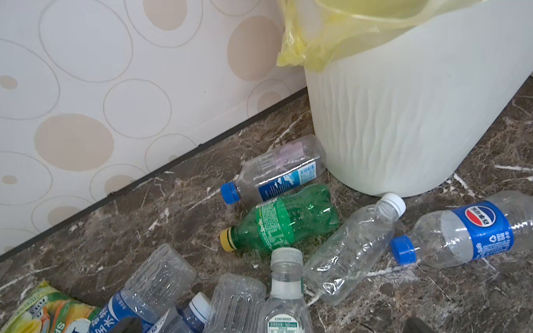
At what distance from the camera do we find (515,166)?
0.357 m

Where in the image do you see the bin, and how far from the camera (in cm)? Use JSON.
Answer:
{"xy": [405, 133], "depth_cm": 26.1}

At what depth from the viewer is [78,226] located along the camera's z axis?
46.2 centimetres

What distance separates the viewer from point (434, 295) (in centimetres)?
29.0

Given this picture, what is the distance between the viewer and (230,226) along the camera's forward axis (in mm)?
399

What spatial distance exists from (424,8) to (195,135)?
43.7 centimetres

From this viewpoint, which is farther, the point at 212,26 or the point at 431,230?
the point at 212,26

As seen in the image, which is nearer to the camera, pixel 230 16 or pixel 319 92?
pixel 319 92

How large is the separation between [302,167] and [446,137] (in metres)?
0.175

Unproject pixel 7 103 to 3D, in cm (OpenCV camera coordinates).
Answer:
(-35.0, -7.7, 36.4)

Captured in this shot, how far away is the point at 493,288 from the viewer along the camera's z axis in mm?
283

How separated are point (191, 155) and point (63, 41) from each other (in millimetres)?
237

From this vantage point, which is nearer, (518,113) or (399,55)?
(399,55)

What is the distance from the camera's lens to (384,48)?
7.79 inches

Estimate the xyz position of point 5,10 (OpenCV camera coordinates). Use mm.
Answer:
(-295, -164, 312)

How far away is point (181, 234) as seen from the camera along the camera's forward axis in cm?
40.8

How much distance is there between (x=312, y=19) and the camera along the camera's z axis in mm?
221

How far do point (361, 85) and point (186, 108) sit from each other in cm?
34.3
